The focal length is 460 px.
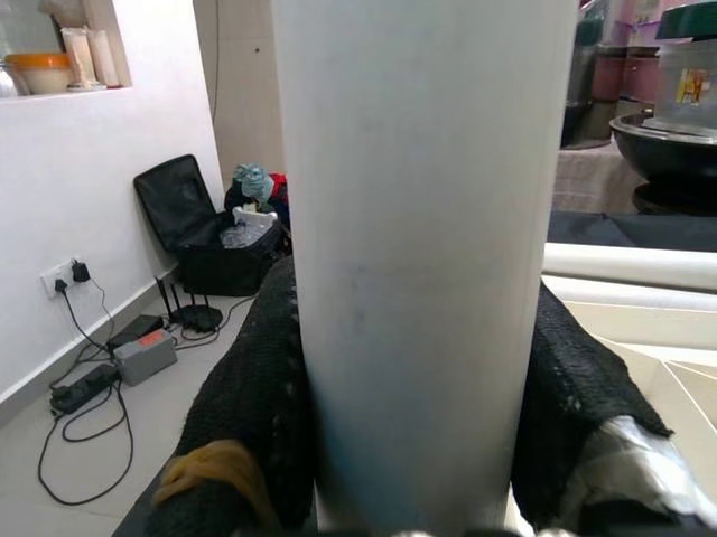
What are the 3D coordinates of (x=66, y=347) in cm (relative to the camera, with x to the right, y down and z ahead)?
(-84.5, 23.8, 129.0)

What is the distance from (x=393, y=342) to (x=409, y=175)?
0.066 ft

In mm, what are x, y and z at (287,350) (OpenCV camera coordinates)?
(-10, 12, 63)

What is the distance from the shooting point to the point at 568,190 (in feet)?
3.309

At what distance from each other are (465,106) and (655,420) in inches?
1.86

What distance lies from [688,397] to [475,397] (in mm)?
243

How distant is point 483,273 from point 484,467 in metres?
0.028

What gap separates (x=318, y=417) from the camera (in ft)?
0.205

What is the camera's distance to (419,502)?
0.061 meters

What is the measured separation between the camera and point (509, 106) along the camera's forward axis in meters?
0.054

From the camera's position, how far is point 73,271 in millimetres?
1289

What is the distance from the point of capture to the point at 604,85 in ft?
3.242

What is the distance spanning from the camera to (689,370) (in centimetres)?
24.5

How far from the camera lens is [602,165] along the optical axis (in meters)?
0.976

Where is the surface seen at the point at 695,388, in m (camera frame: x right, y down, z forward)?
(0.180, 0.067, 0.242)

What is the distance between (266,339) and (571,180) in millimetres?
1072

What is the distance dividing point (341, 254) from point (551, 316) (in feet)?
0.115

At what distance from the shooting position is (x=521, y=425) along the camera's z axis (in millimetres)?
65
